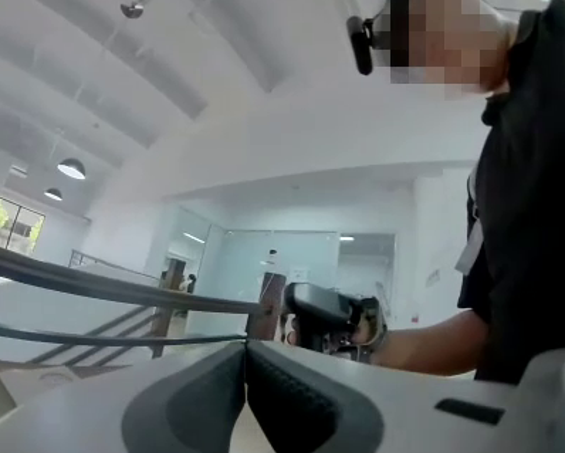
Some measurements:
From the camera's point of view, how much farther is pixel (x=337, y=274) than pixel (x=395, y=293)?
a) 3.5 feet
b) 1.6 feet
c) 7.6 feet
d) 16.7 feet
b)
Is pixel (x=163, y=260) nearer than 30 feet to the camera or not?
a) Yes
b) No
a)
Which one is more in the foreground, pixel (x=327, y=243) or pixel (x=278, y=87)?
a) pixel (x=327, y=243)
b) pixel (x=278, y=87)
b)
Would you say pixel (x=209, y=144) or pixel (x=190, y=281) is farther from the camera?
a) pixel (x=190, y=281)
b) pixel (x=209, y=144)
a)
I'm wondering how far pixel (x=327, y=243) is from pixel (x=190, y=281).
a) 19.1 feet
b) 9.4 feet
b)
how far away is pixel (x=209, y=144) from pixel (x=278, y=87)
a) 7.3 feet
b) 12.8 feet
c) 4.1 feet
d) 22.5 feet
c)
